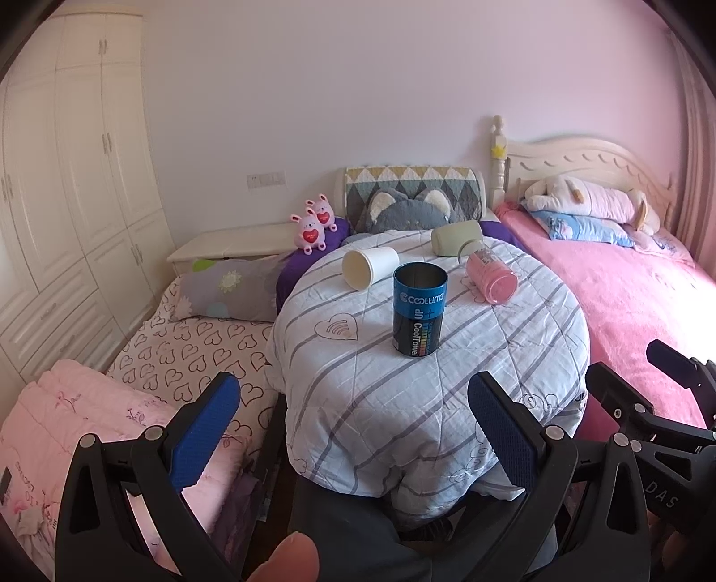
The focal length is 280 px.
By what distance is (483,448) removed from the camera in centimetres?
26.7

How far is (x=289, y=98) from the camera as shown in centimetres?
121.5

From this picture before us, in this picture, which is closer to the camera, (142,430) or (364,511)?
(364,511)

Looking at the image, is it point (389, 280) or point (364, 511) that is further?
point (389, 280)

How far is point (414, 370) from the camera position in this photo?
0.334 meters

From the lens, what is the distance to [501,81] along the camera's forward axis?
954 millimetres

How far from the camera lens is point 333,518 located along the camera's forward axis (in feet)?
1.038

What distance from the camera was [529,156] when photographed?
1.120 meters

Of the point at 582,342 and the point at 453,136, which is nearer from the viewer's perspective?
the point at 582,342

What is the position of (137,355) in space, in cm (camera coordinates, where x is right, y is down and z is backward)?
(-100.8, 28.6, -99.0)

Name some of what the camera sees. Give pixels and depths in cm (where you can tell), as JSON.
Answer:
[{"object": "white cup", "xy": [369, 267], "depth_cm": 46.2}, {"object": "striped quilt", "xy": [492, 358], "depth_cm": 32.8}, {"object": "white wardrobe", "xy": [67, 179]}, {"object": "heart-print bed", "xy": [188, 349], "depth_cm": 101.9}, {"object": "pink clear cup", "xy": [490, 276]}, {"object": "grey cat cushion", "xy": [410, 213], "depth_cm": 113.1}]

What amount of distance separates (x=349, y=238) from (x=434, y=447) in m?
0.981

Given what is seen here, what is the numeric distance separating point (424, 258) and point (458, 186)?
2.707ft

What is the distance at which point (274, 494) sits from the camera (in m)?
0.744

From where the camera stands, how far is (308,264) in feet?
3.054

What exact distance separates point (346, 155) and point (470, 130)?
0.693 metres

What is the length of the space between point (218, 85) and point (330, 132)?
2.678ft

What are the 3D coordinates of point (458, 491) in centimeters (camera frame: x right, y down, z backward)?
(15.1, 27.8, -29.6)
